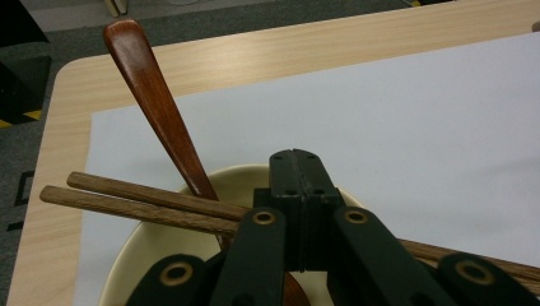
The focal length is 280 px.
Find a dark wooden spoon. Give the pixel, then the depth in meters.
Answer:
(157, 101), 0.121 meters

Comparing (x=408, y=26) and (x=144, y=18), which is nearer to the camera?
(x=408, y=26)

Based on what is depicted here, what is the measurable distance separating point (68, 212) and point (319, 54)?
27.4cm

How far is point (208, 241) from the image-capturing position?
5.77 inches

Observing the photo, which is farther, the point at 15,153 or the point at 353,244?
the point at 15,153

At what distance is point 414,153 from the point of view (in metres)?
0.214

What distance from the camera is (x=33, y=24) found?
951 mm

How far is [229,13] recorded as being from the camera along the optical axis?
1.380 meters

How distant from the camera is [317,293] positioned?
0.157 meters

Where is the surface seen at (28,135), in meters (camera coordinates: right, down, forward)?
(-0.887, -0.065, 1.009)

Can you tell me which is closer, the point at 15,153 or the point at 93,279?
the point at 93,279

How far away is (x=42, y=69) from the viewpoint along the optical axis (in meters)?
1.147

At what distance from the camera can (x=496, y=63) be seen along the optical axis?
26.3 cm

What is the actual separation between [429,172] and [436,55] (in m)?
0.134

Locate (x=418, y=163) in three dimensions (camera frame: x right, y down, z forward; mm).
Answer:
(114, 8, 210)

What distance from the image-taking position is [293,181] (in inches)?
3.44

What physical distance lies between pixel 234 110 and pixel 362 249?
0.636ft

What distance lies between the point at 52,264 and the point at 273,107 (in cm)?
20.1

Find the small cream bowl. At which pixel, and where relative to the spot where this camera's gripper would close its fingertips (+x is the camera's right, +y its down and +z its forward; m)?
(136, 251), offset (-0.067, 0.035, 0.005)
